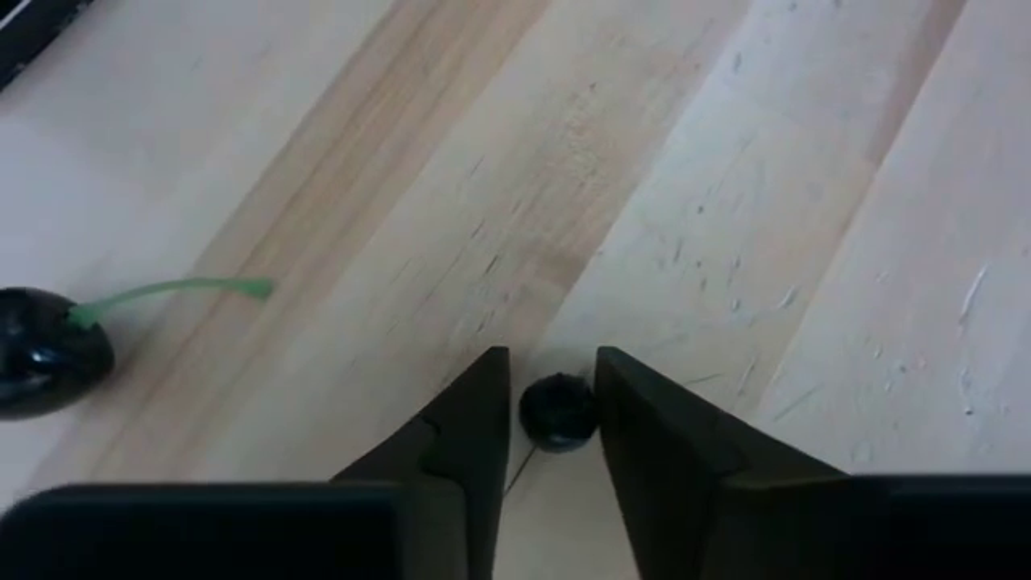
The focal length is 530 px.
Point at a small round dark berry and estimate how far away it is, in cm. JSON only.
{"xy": [558, 410], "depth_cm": 10.1}
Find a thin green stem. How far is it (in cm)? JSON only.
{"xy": [94, 308], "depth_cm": 10.7}
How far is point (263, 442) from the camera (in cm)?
10.3
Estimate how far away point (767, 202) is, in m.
0.117
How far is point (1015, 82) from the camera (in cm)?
12.5
